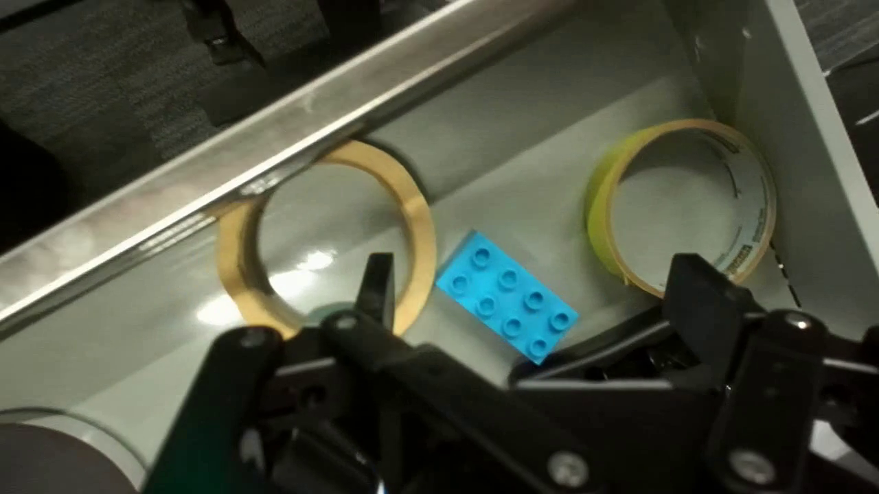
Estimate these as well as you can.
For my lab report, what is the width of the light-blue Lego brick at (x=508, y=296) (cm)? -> 3.1 cm.
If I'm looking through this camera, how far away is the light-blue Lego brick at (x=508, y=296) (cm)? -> 23.4 cm.
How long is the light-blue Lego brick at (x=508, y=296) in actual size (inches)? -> 2.6 in.
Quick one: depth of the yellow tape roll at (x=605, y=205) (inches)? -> 8.7 in.
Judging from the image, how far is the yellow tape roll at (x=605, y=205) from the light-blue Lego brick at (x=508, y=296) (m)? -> 0.059 m.
